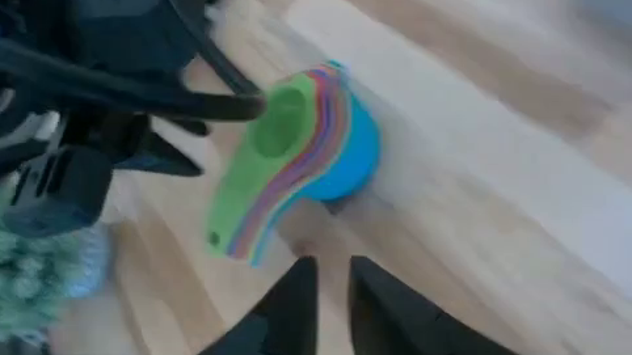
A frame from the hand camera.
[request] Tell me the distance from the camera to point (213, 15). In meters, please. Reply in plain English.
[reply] Along the camera's viewing axis, point (213, 15) is 0.459 metres out.
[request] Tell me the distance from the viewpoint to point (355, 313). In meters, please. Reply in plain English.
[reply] The depth of point (355, 313) is 0.094 metres.
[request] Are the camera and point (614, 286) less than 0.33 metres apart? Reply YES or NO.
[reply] YES.
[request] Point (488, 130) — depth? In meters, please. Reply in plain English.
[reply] The distance between the lens and point (488, 130) is 0.275 metres.
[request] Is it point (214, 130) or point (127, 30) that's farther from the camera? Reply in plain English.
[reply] Of point (214, 130) and point (127, 30), the more distant from the viewpoint is point (214, 130).
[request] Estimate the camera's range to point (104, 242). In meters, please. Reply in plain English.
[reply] The camera depth at point (104, 242) is 0.433 metres.
